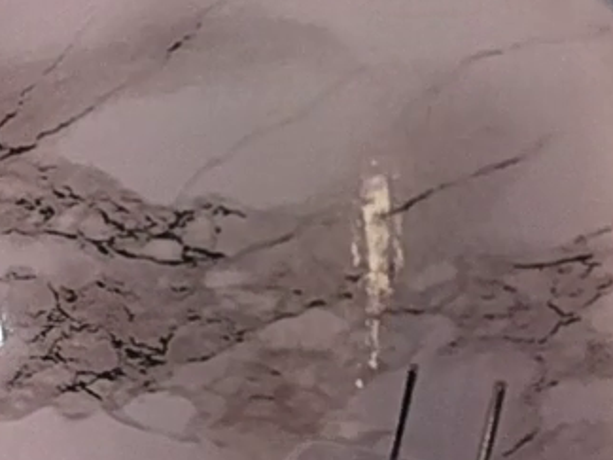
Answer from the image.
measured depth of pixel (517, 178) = 11 centimeters.
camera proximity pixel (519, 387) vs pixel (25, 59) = Pixel (519, 387).
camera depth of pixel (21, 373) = 12 centimeters.
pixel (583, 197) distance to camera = 10 centimeters.
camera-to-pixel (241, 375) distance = 11 centimeters.
